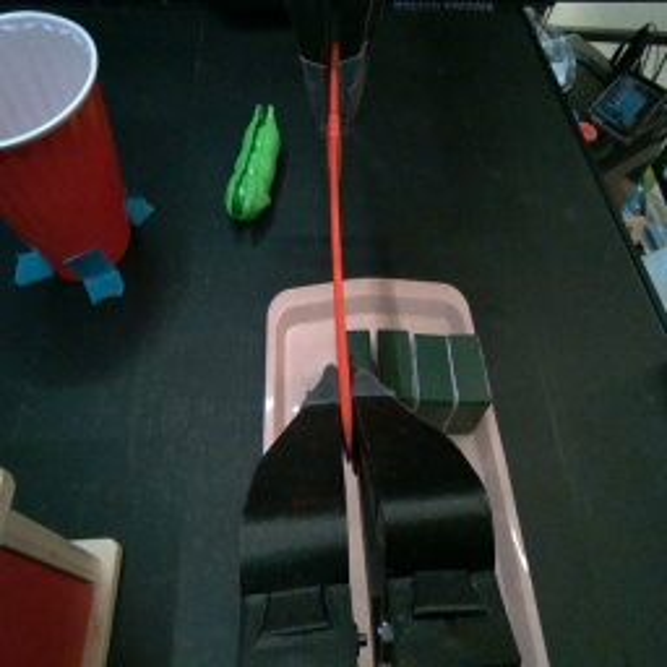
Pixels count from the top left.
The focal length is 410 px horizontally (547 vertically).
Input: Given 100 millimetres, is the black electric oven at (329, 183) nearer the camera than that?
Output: not in view
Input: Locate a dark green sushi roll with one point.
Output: (431, 379)
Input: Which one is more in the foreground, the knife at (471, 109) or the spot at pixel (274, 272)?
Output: no knife in this image
